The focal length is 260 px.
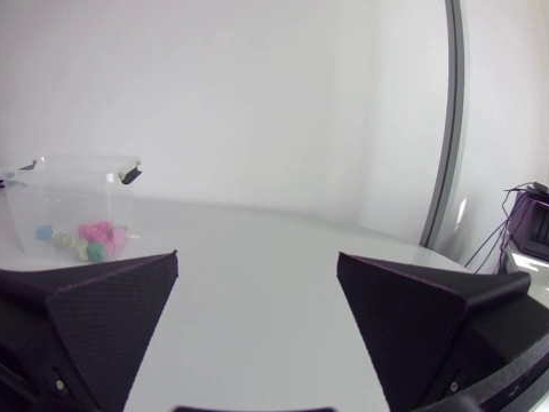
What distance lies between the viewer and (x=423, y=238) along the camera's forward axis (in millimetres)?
686

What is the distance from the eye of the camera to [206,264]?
0.472m

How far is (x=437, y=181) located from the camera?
638 mm

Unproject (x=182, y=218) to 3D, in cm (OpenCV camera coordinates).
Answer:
(-24.7, 3.4, 67.0)

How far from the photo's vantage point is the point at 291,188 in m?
0.818

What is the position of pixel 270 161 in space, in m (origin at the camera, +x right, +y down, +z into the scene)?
(-0.012, -0.134, 0.785)

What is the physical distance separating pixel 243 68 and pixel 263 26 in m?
0.151

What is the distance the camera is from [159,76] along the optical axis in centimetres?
66.6

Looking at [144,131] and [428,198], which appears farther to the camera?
[428,198]

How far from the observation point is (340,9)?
64.7 centimetres

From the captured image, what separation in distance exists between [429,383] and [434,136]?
0.990 m

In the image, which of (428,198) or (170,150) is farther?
(428,198)

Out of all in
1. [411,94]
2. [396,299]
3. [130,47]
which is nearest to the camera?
[396,299]

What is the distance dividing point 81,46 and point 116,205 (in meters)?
0.701

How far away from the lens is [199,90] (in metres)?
0.696

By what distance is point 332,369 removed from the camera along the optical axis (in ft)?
0.886

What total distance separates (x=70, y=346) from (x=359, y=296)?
0.089 meters

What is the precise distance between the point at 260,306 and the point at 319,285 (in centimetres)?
12.4

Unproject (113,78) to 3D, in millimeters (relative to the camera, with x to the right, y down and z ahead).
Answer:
(-513, -406, 645)

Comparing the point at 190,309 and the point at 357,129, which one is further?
the point at 357,129

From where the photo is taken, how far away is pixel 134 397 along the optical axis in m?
0.186

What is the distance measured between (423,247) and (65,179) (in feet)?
2.756

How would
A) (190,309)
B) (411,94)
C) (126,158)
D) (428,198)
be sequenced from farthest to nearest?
1. (428,198)
2. (411,94)
3. (126,158)
4. (190,309)
